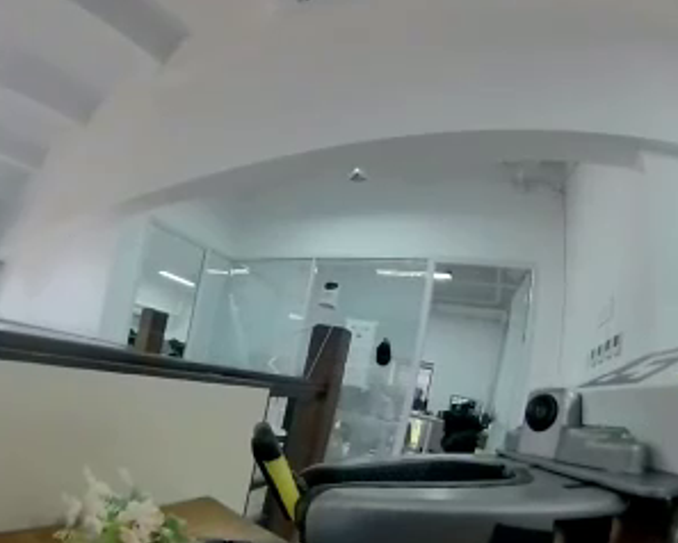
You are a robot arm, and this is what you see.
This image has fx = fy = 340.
In this picture, how far from the camera is the point at 348,516 in cm?

around 8 cm

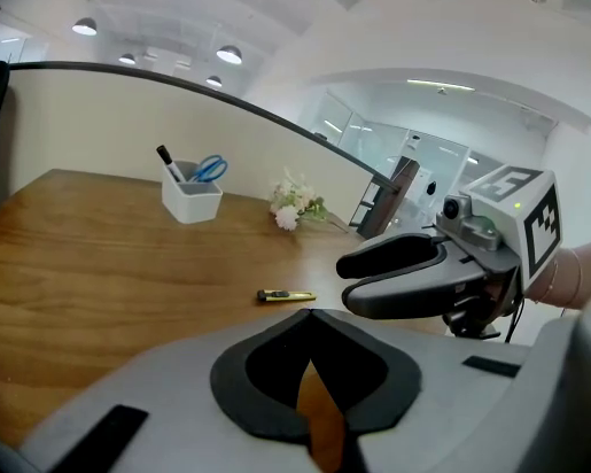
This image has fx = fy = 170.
In this picture, how far from the camera is the utility knife near 287,297 in cm?

around 24 cm

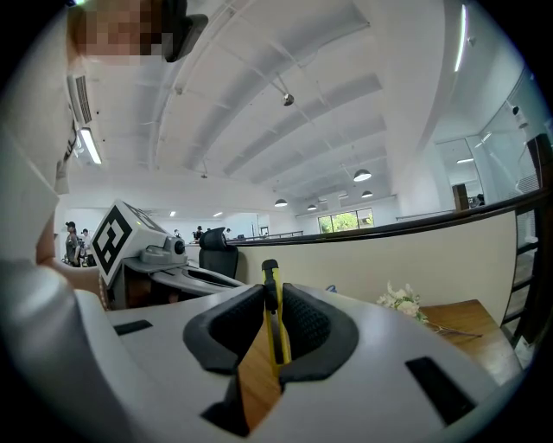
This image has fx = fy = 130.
In this picture, how far from the camera is the point at 219,243 in cm?

around 90 cm

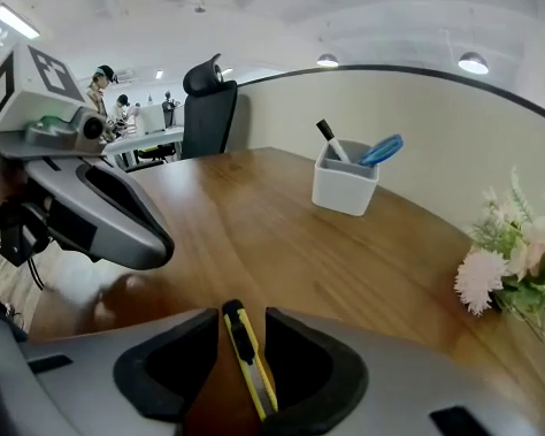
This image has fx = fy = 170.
In this picture, how far from the camera is the black office chair near 210,116 in cm?

around 73 cm

